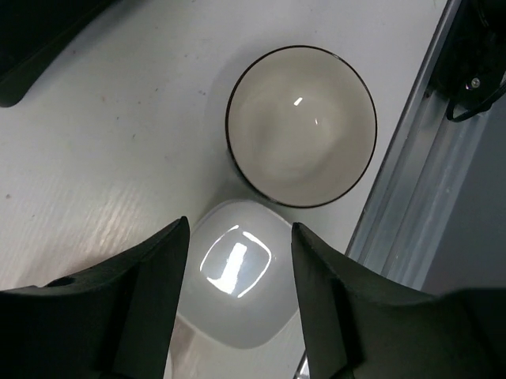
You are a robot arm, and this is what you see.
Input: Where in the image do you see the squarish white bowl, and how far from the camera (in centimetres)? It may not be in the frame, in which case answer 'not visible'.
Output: [238, 276], 26.7cm
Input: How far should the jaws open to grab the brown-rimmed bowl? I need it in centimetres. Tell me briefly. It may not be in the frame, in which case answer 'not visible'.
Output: 11.1cm
